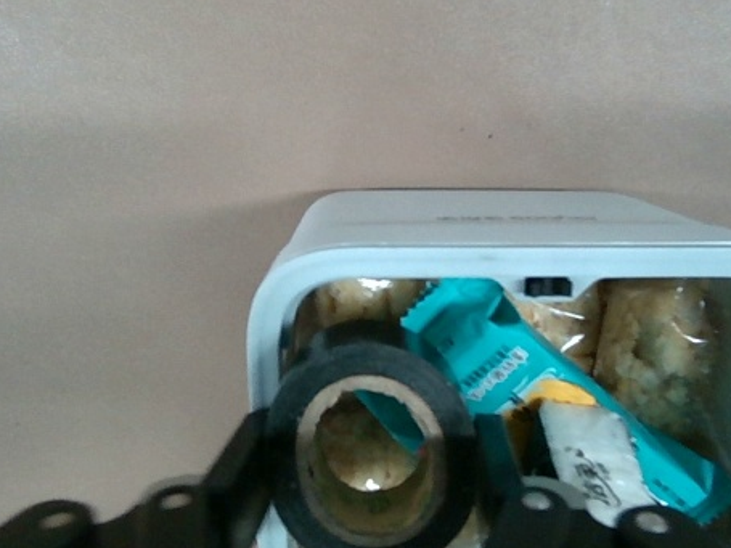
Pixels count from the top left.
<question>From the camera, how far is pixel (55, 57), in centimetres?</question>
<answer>~24.4 cm.</answer>
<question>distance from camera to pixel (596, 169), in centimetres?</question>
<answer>~25.6 cm.</answer>
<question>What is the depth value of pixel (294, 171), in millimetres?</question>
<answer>~257 mm.</answer>
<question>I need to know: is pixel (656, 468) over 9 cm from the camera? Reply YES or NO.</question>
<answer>YES.</answer>
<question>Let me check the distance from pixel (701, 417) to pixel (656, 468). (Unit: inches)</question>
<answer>~1.2 in.</answer>
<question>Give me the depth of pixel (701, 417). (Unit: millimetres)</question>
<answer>~194 mm.</answer>
